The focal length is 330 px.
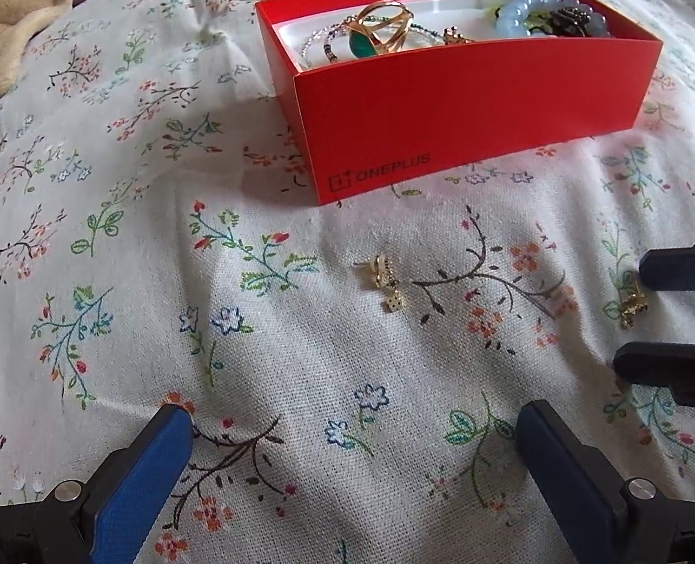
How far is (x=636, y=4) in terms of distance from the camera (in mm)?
255

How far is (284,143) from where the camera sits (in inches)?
6.90

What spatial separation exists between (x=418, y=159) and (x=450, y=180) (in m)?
0.016

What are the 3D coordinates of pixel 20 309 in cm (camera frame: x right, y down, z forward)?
(-15.1, 1.2, 13.6)

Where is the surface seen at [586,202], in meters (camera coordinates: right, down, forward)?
(0.097, -0.033, 0.138)

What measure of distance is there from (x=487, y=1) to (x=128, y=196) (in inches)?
8.44

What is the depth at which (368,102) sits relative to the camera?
121 mm

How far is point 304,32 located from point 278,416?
165 mm

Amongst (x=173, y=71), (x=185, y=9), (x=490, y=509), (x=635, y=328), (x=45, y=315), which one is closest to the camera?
(x=490, y=509)

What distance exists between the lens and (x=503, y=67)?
0.121 m

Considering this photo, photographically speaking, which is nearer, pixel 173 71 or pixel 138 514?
pixel 138 514

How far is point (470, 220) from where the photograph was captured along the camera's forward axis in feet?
0.453

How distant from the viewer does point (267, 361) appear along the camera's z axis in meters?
0.115

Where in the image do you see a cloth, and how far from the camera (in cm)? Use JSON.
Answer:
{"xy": [383, 282], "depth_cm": 12.9}

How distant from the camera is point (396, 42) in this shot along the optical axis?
0.136 metres

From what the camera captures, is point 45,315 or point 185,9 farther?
point 185,9

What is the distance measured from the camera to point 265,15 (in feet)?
0.473

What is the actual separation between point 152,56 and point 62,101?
90mm
